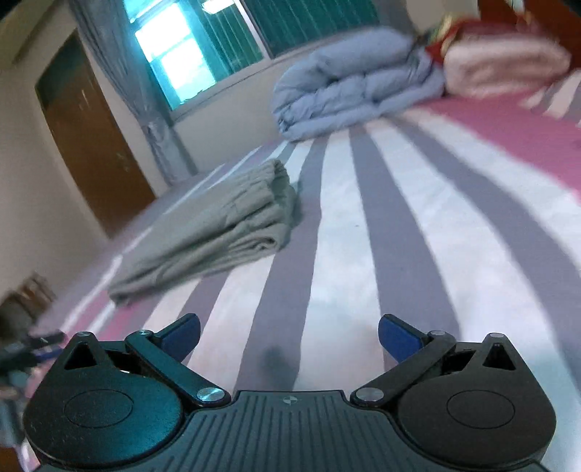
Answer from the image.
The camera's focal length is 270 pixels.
Measured from the camera, the pants located at (225, 225) is 335mm away.
Measured from the camera, the point at (477, 237) is 170mm away.
The extra depth of the point at (271, 255) over the striped bedsheet located at (418, 225) is 68mm.
Looking through the camera, the folded light-blue duvet located at (349, 87) is about 698mm away.
Taking the point at (244, 251) as the reference, the point at (67, 228) is farther away by 1529mm.
Measured point to point, the brown door located at (91, 134) and the folded light-blue duvet located at (349, 87) are 2146mm apart.
